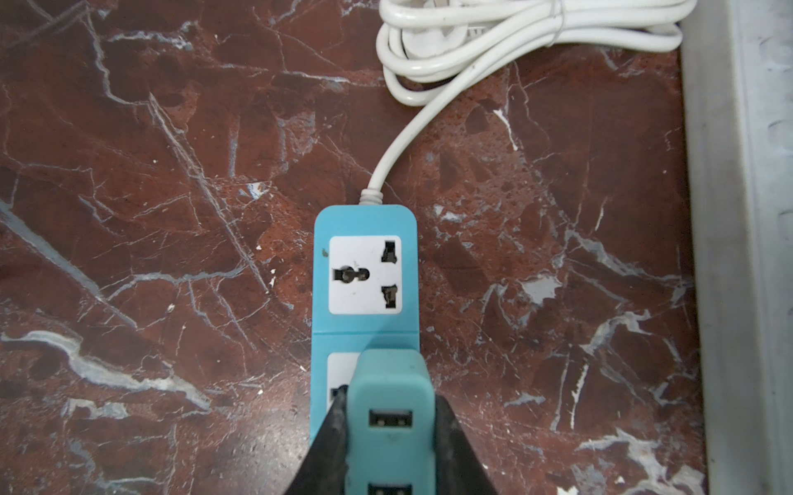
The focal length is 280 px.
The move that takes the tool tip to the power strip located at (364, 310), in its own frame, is 0.8 cm left, 0.6 cm up and 4.1 cm forward.
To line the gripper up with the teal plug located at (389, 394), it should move 0.2 cm right and 1.4 cm up.
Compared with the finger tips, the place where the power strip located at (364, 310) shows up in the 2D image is higher.
